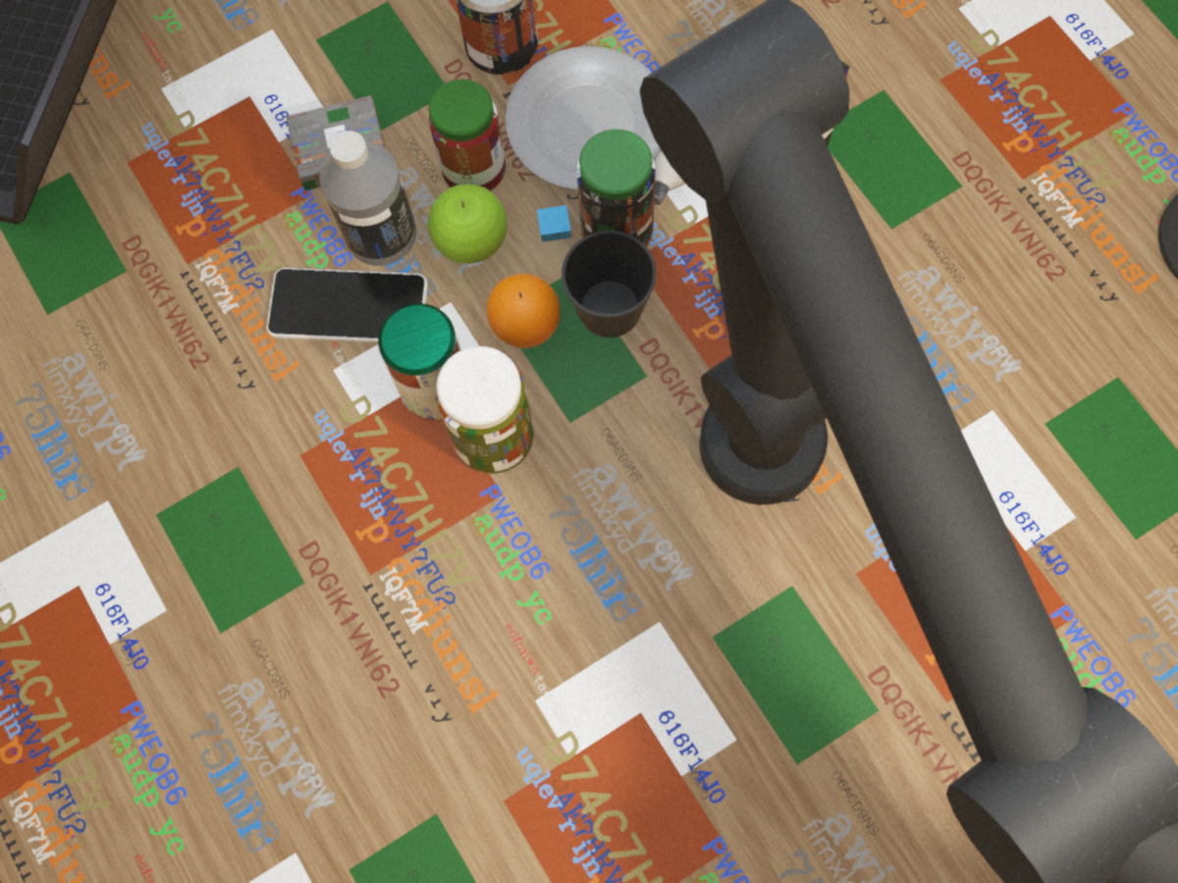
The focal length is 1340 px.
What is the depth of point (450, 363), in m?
1.10
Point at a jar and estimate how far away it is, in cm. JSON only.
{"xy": [466, 134], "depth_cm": 119.9}
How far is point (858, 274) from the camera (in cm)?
75.2
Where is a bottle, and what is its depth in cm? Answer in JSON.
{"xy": [368, 199], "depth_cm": 117.4}
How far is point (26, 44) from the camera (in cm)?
135.9
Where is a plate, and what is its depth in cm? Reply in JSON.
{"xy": [574, 108], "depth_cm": 132.8}
